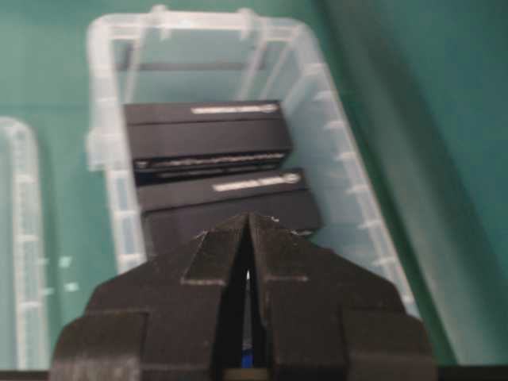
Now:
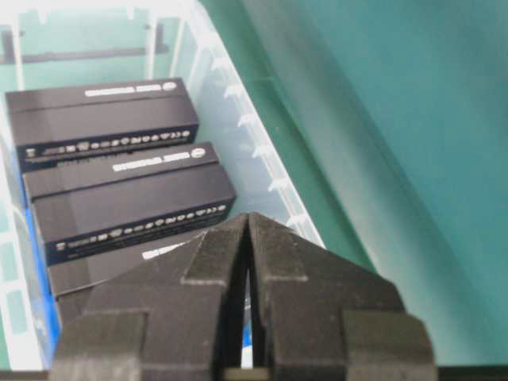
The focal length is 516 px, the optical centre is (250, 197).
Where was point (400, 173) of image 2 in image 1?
[472, 209]
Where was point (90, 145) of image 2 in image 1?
[194, 161]
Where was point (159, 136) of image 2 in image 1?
[254, 158]
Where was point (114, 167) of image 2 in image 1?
[216, 186]
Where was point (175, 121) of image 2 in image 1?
[270, 144]
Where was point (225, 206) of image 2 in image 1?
[309, 233]
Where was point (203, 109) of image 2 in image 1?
[297, 133]
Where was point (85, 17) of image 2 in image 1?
[200, 36]
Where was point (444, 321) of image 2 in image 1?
[496, 357]
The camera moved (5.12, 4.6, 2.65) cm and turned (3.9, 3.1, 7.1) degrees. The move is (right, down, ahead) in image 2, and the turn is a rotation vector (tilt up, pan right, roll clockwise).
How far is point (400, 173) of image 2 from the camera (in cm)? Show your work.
Match in image 1: (472, 209)
Lens distortion: small
Without the rotation = (472, 209) rotated by (-3.9, -3.1, -7.1) degrees = (442, 218)
Shift in y = 218 - 173 = 45 px
Pixels from centre = 218 - 197 = 21 px
Depth = (focal length × move down - pixels from centre × move ahead) / shift = (516 × 4.6 - 21 × 2.65) / 45 = (2373.6 - 55.65) / 45 = 2317.95 / 45 = 51.5 cm
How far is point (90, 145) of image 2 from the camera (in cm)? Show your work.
Match in image 1: (194, 161)
Lens distortion: small
Without the rotation = (194, 161) rotated by (-3.9, -3.1, -7.1) degrees = (164, 205)
Shift in x = 164 - 90 = 74 px
Pixels from centre = 164 - 250 = -86 px
Depth = (focal length × move right - pixels from centre × move ahead) / shift = (516 × 5.12 - (-86) × 2.65) / 74 = (2641.92 - (-227.9)) / 74 = 2869.82 / 74 = 38.8 cm
